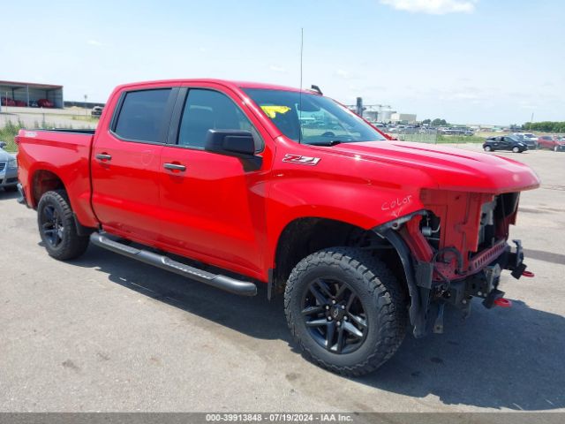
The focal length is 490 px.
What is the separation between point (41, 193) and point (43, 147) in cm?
68

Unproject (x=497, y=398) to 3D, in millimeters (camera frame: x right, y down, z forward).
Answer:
(1382, 1201, 3148)

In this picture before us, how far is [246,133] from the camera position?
3.52 meters

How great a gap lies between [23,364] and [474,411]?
300 centimetres

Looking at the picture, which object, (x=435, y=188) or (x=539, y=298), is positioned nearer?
(x=435, y=188)

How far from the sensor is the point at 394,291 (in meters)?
3.15

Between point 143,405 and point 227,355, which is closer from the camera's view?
point 143,405

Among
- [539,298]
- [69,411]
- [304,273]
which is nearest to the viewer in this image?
[69,411]

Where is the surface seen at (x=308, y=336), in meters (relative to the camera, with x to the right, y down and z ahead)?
(0.18, 0.88, 3.47)

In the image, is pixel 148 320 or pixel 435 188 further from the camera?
pixel 148 320

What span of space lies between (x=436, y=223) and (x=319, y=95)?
7.01 feet

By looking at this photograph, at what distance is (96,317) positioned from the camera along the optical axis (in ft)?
13.7

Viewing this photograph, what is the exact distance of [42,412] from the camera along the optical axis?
113 inches

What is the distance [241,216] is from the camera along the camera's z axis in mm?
3725

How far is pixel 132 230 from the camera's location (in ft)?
15.5

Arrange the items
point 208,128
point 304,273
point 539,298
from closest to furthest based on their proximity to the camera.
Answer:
point 304,273 < point 208,128 < point 539,298

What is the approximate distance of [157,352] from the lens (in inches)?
142

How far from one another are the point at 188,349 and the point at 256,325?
27.0 inches

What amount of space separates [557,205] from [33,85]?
3108 inches

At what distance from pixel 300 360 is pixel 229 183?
55.8 inches

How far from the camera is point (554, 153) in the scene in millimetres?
40188

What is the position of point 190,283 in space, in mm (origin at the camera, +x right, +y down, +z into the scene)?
(-967, 745, 5133)

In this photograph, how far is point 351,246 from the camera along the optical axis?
3.76 m
